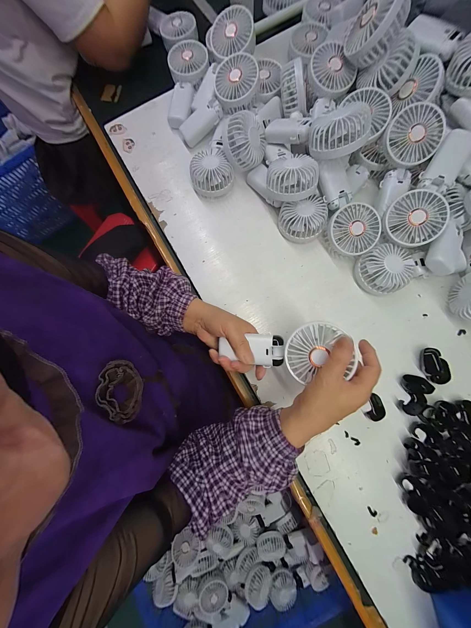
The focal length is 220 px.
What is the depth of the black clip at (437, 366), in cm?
36.1
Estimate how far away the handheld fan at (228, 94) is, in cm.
43.9
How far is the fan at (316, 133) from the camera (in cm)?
36.3
